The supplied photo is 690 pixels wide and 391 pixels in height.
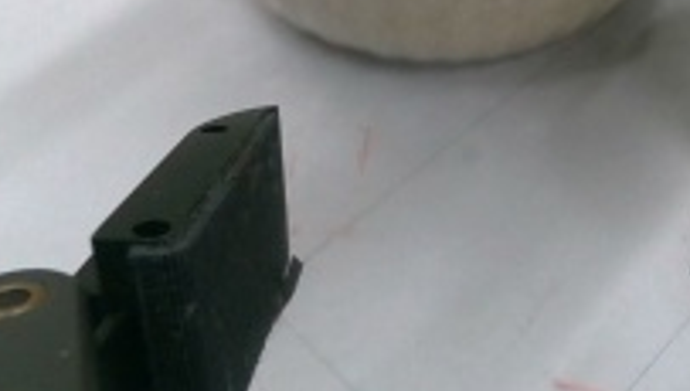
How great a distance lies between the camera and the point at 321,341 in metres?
0.20

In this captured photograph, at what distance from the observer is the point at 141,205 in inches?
3.53

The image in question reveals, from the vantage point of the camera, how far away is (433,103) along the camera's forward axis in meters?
0.25

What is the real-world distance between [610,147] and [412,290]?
0.08m

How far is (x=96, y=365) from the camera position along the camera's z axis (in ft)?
0.25

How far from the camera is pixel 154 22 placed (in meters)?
0.29

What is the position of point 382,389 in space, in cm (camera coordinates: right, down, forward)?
(1.0, 5.1, 19.2)

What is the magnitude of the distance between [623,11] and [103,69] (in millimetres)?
190

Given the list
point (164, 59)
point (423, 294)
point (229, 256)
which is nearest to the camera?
point (229, 256)

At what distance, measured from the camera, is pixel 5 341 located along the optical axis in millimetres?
75

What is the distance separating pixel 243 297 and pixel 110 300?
0.80 inches

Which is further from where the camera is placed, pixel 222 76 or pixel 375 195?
pixel 222 76

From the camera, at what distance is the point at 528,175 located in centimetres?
22.8

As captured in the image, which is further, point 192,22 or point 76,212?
point 192,22

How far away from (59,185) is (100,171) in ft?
0.04

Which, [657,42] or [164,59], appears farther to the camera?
[164,59]

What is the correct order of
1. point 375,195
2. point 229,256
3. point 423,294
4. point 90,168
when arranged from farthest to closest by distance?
point 90,168 → point 375,195 → point 423,294 → point 229,256

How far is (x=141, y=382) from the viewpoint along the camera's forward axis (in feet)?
0.28

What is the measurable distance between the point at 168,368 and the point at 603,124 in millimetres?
190

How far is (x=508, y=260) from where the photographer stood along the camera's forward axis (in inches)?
8.30

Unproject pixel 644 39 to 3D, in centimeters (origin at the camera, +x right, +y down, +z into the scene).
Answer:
(10.8, -5.7, 25.6)

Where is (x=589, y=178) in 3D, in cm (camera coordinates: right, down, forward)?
(7.7, -0.5, 22.4)

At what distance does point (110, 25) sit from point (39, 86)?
0.04 metres
